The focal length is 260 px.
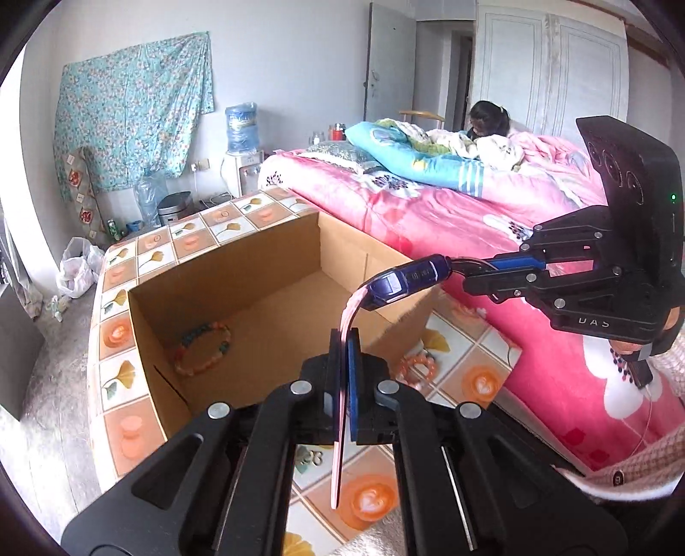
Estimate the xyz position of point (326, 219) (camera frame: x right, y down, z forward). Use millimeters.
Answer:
(-28, -80, 389)

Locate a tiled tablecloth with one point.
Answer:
[115,334]

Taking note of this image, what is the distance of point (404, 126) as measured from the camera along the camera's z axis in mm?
947

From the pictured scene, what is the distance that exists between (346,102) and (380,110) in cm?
44.3

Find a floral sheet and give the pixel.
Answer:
(132, 107)

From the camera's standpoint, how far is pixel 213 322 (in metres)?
0.34

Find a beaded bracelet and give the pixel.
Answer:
(202, 349)

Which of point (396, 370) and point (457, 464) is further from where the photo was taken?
point (396, 370)

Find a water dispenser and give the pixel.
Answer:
[241, 145]

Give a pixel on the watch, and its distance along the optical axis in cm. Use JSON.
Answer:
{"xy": [400, 284], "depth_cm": 10.6}

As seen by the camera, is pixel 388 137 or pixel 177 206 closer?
pixel 388 137

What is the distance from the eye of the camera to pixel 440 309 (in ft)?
1.28

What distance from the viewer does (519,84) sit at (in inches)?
64.38

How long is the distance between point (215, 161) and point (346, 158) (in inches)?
62.06

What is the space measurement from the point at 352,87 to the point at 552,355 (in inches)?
107.38

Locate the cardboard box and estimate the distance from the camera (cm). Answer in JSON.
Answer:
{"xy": [239, 274], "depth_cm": 34.7}

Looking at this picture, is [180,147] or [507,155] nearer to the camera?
[507,155]

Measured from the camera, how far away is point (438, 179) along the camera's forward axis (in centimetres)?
74.1

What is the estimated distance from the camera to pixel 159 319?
279 millimetres

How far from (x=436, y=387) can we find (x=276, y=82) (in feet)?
7.80

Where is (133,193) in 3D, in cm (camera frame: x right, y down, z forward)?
(-153.5, -56.9, 139.1)

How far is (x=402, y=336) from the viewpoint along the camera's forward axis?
263 mm

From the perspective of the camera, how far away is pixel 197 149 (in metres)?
1.68
